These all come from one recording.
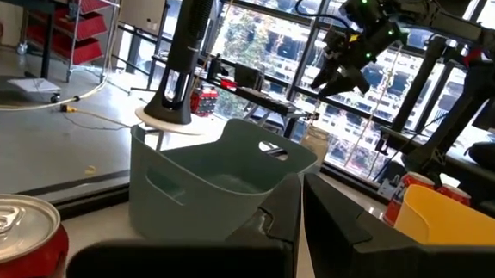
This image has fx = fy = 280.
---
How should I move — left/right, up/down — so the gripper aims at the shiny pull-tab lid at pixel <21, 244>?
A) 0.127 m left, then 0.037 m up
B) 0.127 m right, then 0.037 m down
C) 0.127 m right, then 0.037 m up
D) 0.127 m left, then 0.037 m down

D) 0.127 m left, then 0.037 m down

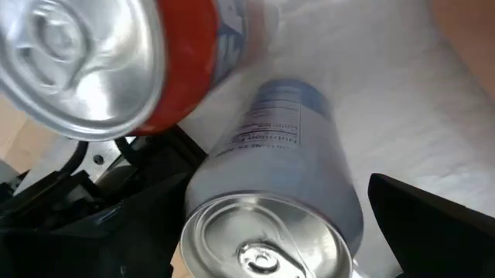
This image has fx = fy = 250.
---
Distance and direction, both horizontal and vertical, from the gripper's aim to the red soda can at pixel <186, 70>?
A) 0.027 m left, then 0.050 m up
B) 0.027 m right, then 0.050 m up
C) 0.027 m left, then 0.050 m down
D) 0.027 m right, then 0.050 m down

A) 0.027 m left, then 0.050 m up

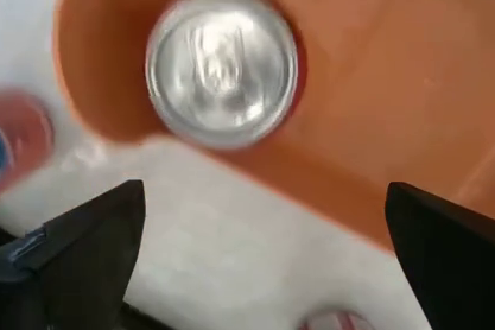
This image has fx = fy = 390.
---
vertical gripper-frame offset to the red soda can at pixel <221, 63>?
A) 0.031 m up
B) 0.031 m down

A) 0.031 m up

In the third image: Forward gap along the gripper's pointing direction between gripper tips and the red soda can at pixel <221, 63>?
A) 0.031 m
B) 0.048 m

B) 0.048 m

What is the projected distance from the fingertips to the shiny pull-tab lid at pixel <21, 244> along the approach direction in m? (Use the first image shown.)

0.009 m

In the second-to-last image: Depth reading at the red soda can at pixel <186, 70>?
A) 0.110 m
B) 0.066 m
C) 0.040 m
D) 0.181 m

B) 0.066 m

